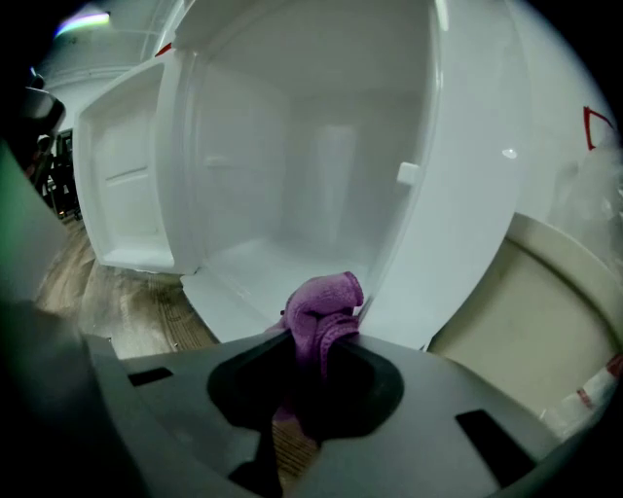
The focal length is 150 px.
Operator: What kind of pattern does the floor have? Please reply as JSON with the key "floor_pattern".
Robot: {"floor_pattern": "wood grain"}
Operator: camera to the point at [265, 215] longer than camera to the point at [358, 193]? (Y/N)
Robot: Y
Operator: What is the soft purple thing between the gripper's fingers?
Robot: A purple cloth
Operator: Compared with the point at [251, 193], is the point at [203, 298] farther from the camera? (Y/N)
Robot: N
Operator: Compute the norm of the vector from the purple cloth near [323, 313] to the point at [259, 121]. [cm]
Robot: ~27cm
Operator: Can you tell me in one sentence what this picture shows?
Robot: A gripper holds a piece of fabric in front of an open, empty white compartment with its door swung to the left, above a wood-look floor.
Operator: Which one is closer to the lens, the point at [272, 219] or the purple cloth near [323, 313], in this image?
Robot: The purple cloth near [323, 313] is the nearer one.
